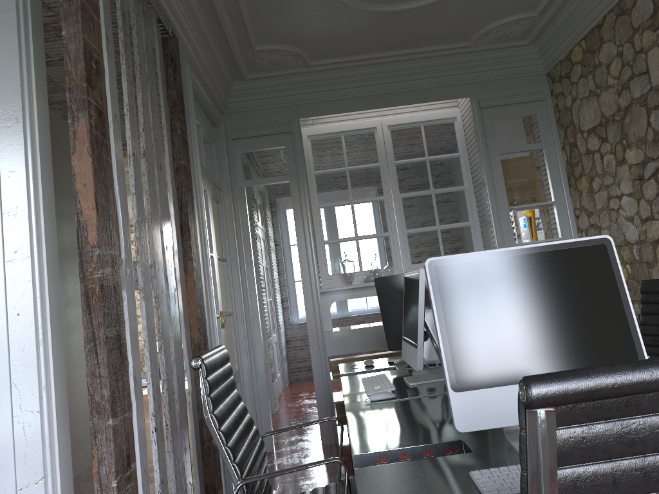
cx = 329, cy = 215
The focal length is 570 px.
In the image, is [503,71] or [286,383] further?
[286,383]

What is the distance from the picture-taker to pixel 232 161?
4773 millimetres

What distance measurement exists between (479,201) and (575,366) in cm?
375

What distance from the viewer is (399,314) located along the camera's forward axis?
309 cm

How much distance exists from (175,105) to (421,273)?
1734 mm

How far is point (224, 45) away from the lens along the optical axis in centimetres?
407

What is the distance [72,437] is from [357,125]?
11.5 ft

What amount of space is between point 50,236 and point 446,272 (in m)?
1.53

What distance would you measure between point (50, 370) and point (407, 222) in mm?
3525

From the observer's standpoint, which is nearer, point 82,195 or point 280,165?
point 82,195

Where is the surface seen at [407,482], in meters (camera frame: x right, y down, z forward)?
(0.17, 0.58, 1.25)

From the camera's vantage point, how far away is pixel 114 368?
181 cm

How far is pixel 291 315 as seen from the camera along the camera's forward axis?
8468mm

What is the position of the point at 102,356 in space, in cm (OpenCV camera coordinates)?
(-70, 43, 175)

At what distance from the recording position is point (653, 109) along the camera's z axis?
347 cm

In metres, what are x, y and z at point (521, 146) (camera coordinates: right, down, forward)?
(1.62, -0.58, 4.81)

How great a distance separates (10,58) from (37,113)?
0.76ft

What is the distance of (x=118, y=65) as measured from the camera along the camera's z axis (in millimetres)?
4133

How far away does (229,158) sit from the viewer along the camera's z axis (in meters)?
4.78

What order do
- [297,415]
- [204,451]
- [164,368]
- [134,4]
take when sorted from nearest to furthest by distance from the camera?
[164,368] < [134,4] < [204,451] < [297,415]

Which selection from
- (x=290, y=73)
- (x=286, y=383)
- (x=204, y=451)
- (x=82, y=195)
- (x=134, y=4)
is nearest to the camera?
(x=82, y=195)

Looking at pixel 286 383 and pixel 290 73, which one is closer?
pixel 290 73

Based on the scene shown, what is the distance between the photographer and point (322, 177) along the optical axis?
514 centimetres
